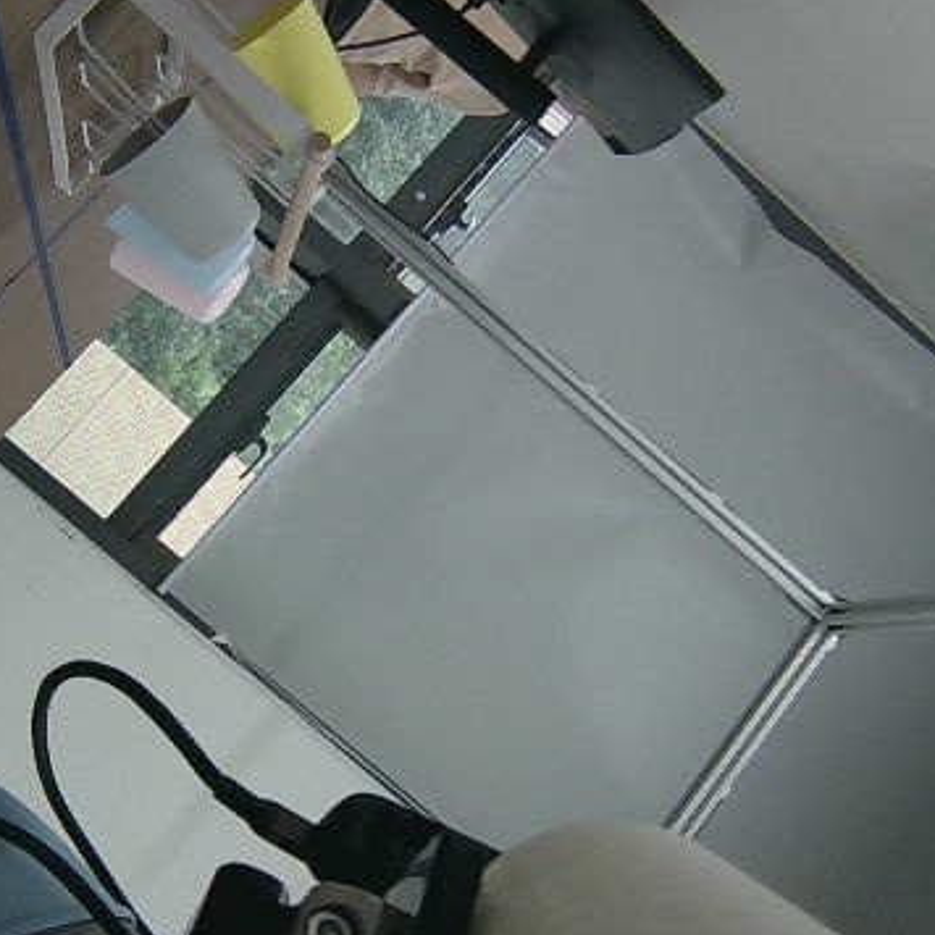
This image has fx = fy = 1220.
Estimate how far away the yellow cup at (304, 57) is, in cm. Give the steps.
Real size: about 8.6 cm
Opposite edges: (263, 16), (359, 112)
Size in the image = sqrt((359 - 263)^2 + (112 - 16)^2) = 136 px
Depth = focal length * real size / size in the image = 1220 * 8.6 / 136 = 77.1 cm
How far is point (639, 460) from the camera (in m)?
1.512
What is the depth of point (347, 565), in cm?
276.2
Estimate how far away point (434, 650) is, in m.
2.778
